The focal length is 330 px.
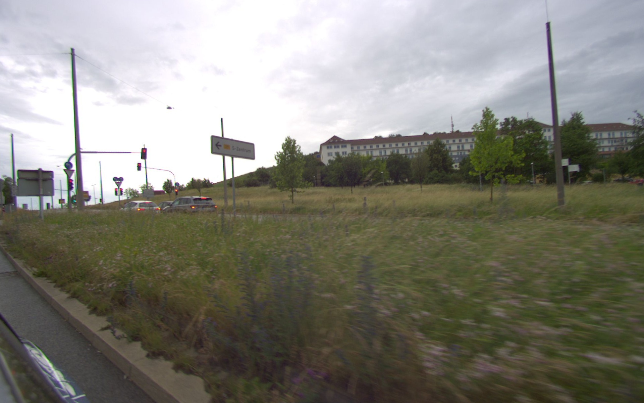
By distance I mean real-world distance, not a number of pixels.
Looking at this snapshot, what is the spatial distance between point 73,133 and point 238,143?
19.1 meters

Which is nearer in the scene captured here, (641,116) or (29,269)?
(29,269)

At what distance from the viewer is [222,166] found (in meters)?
39.7

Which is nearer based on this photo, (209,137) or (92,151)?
(209,137)

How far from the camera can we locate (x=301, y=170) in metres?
37.3

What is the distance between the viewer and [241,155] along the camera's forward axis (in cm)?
1183

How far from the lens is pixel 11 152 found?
49.4m

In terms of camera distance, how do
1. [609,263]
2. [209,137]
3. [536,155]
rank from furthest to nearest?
[536,155] > [209,137] > [609,263]

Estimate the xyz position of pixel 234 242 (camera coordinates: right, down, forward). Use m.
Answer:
(-1.75, 0.88, 7.11)

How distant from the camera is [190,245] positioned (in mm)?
7389

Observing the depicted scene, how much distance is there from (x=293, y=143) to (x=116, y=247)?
31.9m

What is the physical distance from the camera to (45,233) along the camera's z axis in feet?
31.3

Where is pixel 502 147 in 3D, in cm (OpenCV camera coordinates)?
(1287, -356, 2327)

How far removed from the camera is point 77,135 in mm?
23840

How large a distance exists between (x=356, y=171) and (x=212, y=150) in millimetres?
41641

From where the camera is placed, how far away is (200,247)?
293 inches

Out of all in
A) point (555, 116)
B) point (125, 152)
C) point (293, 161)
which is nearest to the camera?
point (555, 116)

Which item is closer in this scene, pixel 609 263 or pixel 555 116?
pixel 609 263

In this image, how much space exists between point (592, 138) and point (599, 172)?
721cm

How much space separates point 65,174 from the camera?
25.5m

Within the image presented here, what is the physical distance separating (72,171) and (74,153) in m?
1.43

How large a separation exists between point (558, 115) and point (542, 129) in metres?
40.8

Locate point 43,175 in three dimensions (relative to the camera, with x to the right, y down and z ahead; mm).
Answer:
(-12191, -1074, 14886)
